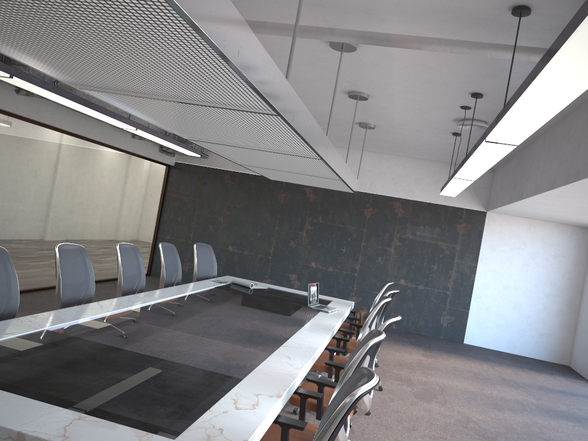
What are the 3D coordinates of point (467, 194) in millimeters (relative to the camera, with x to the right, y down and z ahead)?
(3326, -502, 9782)

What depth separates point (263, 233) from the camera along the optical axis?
34.7 ft

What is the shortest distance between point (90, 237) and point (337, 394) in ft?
24.6

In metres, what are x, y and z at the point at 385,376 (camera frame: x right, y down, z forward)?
(1.15, 1.96, 6.39)

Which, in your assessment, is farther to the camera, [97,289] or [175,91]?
[97,289]

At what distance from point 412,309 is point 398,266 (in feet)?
2.88

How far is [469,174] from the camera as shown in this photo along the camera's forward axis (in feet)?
16.1

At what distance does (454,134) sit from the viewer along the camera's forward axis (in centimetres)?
721

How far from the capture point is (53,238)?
7.82 metres

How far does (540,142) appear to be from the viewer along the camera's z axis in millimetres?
6459

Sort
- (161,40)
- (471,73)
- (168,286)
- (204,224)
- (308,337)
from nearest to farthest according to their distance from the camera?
(161,40) → (308,337) → (471,73) → (168,286) → (204,224)

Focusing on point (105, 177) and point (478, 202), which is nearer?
point (105, 177)

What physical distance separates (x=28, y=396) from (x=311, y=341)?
2394 millimetres

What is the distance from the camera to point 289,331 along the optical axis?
14.7 ft

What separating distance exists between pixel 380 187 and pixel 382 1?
21.9ft

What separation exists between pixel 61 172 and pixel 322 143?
5.12m

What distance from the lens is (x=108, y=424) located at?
6.89 feet

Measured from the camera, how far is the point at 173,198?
11.0m

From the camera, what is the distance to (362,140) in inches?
360

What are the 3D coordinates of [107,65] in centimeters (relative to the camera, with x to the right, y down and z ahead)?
(-94, -78, 256)

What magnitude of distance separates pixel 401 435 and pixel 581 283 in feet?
21.2

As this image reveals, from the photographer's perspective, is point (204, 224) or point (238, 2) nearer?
point (238, 2)

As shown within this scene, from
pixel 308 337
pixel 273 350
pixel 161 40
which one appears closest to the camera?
pixel 161 40
